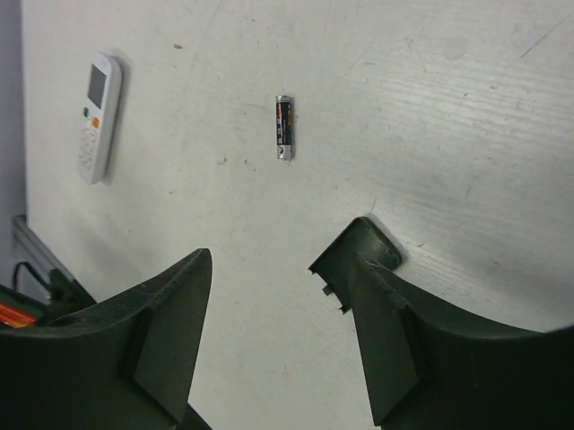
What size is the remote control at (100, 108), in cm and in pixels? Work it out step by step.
Physical size ≈ 14.3 cm
Edges: (88, 182), (109, 55)
Apparent size = √((109 - 88)² + (182 - 55)²) = 129 px
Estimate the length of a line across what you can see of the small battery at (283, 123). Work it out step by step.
Physical size ≈ 4.3 cm
Edges: (283, 95), (285, 159)
Apparent size = √((285 - 283)² + (159 - 95)²) = 64 px
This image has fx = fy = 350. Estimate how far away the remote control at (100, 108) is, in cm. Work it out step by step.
Depth = focal length × physical size / apparent size = 350 × 14.3 / 129 = 38.8 cm
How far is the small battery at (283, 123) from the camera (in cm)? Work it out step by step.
Depth = focal length × physical size / apparent size = 350 × 4.3 / 64 = 23.5 cm
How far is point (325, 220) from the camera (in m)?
0.23
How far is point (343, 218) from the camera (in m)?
0.23
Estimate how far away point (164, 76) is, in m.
0.32
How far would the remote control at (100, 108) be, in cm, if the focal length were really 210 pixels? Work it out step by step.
Depth = focal length × physical size / apparent size = 210 × 14.3 / 129 = 23.3 cm
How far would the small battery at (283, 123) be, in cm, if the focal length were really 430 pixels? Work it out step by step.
Depth = focal length × physical size / apparent size = 430 × 4.3 / 64 = 28.9 cm
